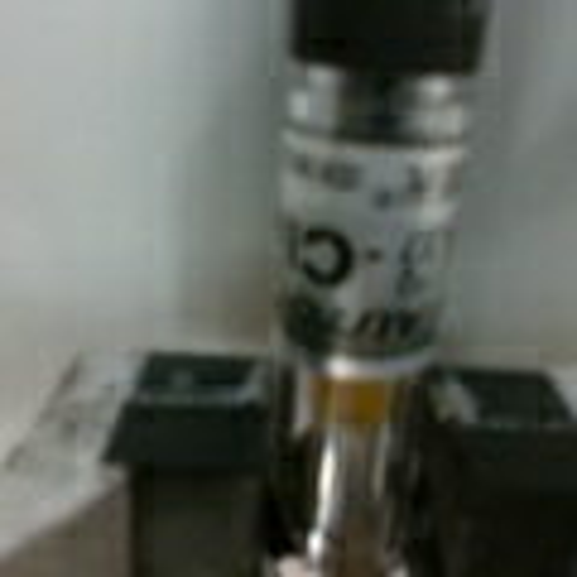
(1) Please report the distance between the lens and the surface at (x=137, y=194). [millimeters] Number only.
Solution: 139
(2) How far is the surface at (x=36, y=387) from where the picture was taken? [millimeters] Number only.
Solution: 147
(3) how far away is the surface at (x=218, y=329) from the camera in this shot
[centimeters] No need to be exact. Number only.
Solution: 15
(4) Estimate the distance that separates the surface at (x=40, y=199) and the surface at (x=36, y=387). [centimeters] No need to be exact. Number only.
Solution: 4
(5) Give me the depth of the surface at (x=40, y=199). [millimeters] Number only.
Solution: 137
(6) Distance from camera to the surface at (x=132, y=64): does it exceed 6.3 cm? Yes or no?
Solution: Yes
